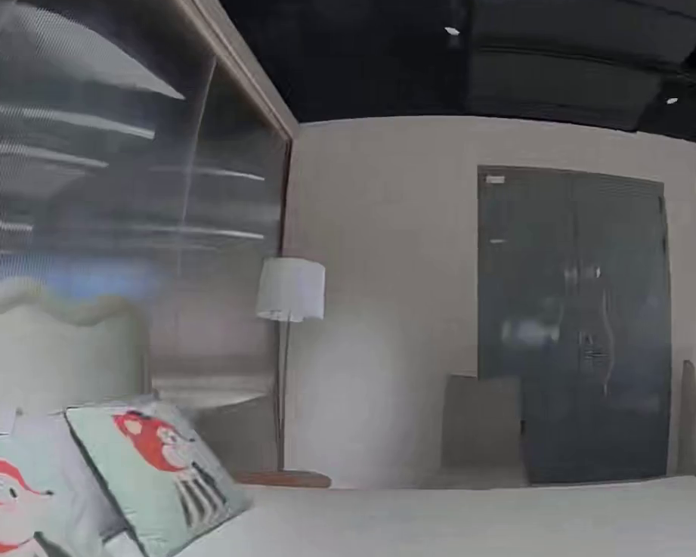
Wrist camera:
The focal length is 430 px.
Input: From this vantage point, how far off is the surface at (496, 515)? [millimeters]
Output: Roughly 903 mm from the viewpoint.
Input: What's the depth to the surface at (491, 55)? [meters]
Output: I'd say 2.424 m.
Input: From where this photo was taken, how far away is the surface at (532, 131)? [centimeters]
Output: I'd estimate 295.9 cm.
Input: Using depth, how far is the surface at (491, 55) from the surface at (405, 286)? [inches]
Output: The distance is about 63.5 in.
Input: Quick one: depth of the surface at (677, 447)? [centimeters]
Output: About 226.0 cm.
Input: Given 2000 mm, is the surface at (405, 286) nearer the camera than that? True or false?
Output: False
